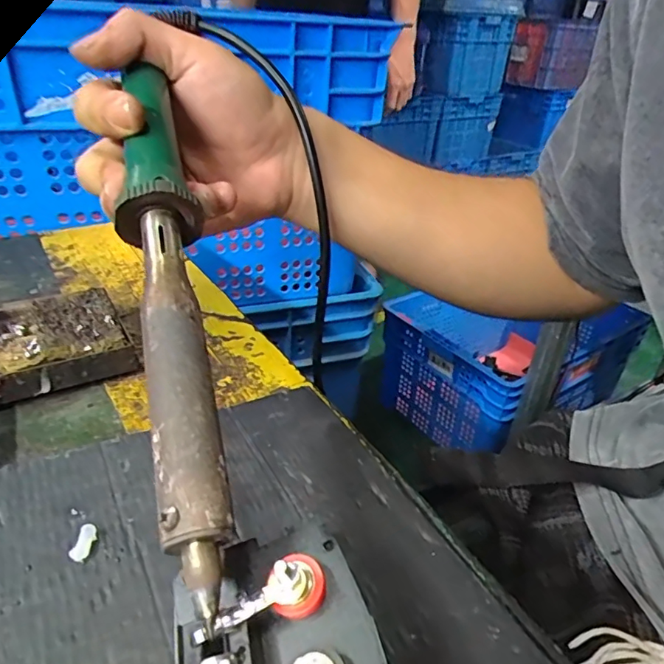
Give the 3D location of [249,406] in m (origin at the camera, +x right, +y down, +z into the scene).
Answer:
(-0.039, 0.036, 0.252)

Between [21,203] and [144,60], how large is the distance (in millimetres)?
325

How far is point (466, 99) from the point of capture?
237.1 centimetres

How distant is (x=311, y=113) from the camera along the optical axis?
0.28 metres

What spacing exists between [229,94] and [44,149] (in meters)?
0.31

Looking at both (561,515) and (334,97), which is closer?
(561,515)

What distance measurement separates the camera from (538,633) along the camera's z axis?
6.58 inches

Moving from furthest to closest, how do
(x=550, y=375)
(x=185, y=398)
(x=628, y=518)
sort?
1. (x=550, y=375)
2. (x=628, y=518)
3. (x=185, y=398)

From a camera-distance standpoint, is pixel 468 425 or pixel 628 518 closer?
pixel 628 518

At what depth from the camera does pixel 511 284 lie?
13.91 inches

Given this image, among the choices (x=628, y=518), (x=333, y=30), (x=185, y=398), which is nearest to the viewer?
(x=185, y=398)

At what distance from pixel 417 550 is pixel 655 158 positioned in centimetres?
20.7

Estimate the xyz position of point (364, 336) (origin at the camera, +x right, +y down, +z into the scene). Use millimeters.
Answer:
(43, 6, 702)

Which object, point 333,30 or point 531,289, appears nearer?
point 531,289

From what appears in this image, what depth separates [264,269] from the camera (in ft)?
2.00

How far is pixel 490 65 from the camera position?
2379 millimetres

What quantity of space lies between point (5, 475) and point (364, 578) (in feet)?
0.48

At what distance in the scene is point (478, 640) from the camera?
16.0 cm

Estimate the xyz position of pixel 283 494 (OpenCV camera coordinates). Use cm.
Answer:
(-1.9, 6.3, 20.3)

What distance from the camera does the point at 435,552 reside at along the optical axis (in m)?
0.19

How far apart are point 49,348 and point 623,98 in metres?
0.31

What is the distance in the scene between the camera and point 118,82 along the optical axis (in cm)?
24.7

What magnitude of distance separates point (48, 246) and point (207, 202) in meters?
0.25
